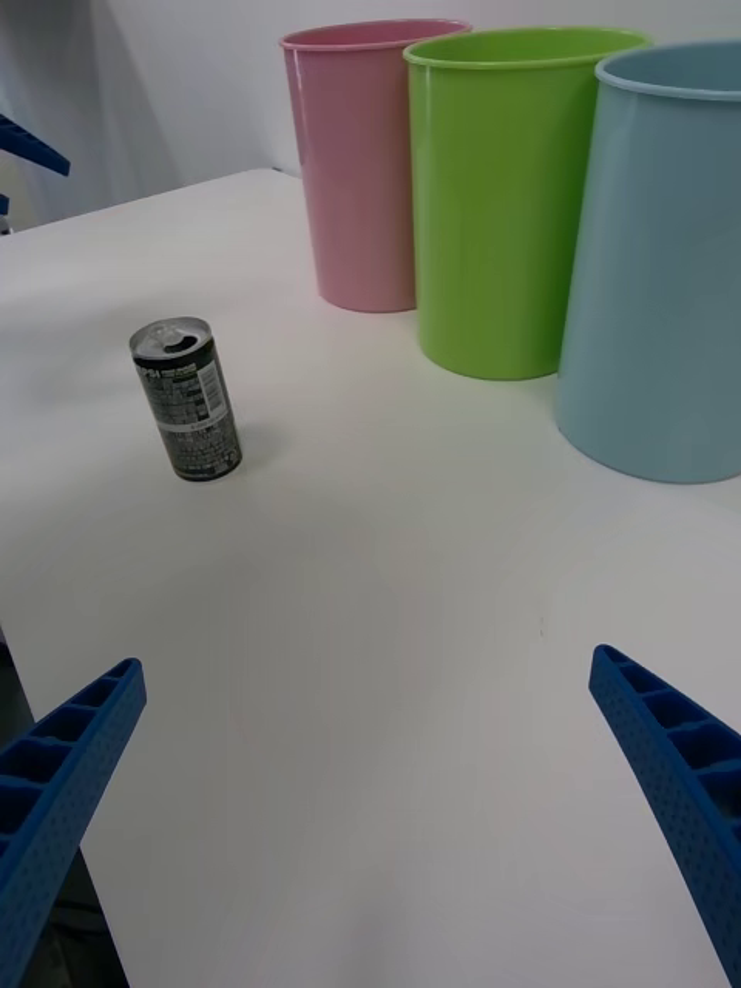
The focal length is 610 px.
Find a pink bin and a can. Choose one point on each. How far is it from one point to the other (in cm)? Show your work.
Pink bin: at (351, 101), depth: about 46.3 cm
Can: at (181, 372), depth: about 36.3 cm
Gap across the image: about 25.2 cm
Depth gap = 46.3 - 36.3 = 10.0 cm
Straight-line distance = sqrt(gap across the image^2 + depth gap^2) = sqrt(25.2^2 + 10.0^2) = 27.1 cm
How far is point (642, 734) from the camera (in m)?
0.12
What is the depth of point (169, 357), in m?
0.36
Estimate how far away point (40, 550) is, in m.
0.38
